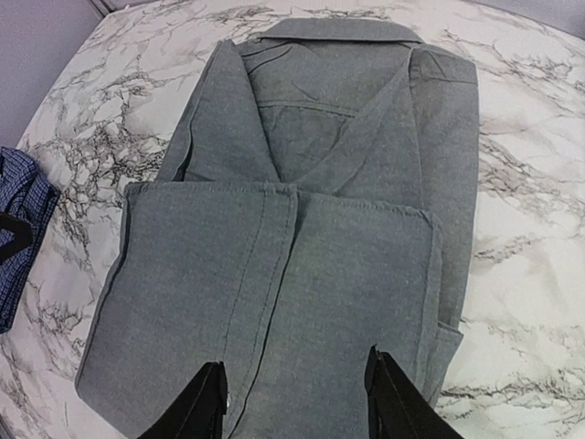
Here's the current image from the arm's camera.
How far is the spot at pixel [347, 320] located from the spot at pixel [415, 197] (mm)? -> 95
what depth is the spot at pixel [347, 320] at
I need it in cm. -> 17.2
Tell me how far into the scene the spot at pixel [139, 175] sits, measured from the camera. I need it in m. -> 0.293
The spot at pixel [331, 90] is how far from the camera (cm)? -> 24.9
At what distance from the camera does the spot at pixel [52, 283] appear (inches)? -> 11.1
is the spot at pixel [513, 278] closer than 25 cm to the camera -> Yes
